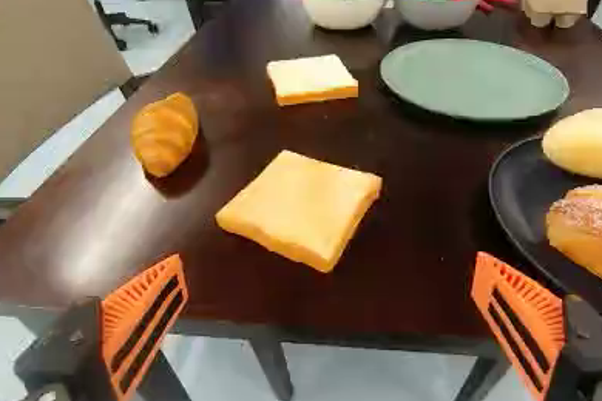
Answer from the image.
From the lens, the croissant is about fifteen inches away.
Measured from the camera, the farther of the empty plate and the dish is the empty plate.
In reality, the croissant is three inches wide.
